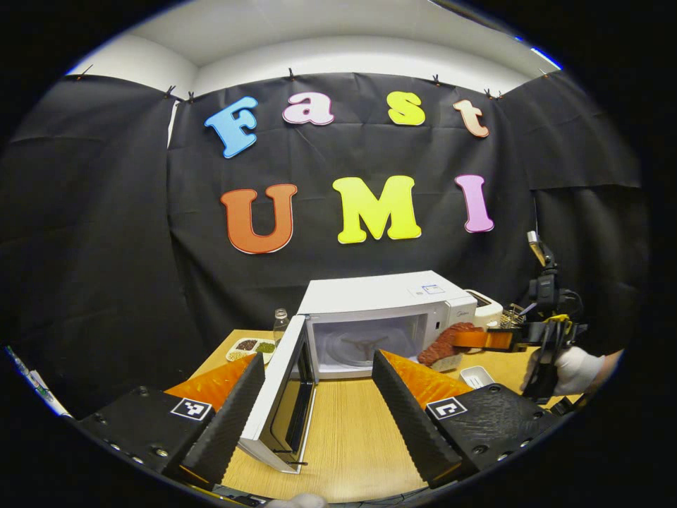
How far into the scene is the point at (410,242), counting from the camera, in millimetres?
Approx. 868mm
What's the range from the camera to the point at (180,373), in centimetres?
Approx. 66.4cm
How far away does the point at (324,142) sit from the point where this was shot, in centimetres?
Approx. 81.5cm
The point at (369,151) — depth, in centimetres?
Approx. 83.7cm
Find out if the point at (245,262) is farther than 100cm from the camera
No
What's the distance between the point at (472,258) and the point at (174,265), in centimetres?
Approx. 127.2cm
